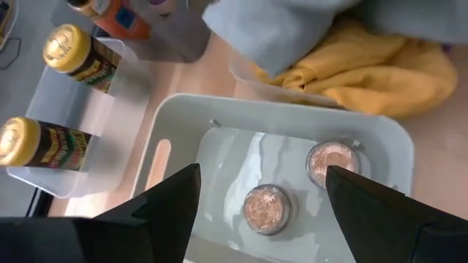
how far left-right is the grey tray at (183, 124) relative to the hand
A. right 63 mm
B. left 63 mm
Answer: B. left 63 mm
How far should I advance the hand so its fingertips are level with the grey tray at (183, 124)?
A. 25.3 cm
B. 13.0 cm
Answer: B. 13.0 cm
